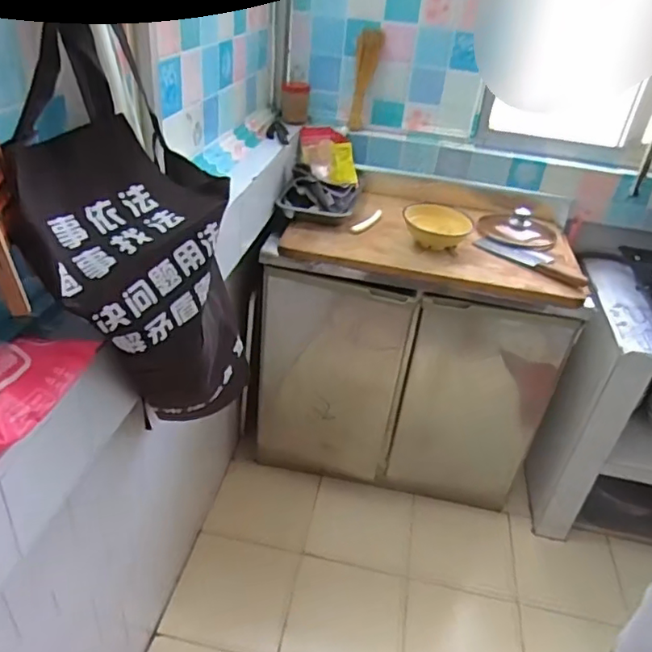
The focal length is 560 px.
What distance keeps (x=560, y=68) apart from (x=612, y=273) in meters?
0.672

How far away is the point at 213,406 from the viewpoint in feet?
3.202

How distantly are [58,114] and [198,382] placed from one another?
0.406m

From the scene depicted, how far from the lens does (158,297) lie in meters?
0.634

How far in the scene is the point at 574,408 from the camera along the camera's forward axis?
1.535 metres

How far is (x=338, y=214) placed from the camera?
1.447 metres

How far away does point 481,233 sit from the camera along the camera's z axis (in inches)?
59.63

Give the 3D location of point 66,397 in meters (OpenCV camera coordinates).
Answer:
(-0.281, 0.077, 0.607)

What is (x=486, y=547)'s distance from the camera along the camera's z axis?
1593mm

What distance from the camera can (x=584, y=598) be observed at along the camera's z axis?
1.662m

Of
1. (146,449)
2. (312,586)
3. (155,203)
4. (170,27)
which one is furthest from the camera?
(312,586)

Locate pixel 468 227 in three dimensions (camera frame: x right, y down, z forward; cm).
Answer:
(35.5, -24.6, 139.4)

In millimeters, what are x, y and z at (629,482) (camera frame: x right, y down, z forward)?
(826, 426, 1525)

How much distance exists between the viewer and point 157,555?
1.323 metres

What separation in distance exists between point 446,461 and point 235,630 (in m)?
0.726

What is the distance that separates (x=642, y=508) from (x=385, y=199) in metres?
1.123

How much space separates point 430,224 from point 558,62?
841 mm

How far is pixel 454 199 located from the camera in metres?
1.632

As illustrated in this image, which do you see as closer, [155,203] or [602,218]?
[155,203]

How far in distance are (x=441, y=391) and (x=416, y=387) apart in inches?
2.88

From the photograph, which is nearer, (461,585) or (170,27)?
(170,27)

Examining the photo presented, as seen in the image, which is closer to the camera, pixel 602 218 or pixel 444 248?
pixel 444 248

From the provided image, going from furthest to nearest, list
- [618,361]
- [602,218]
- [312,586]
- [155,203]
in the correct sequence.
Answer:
[602,218], [312,586], [618,361], [155,203]
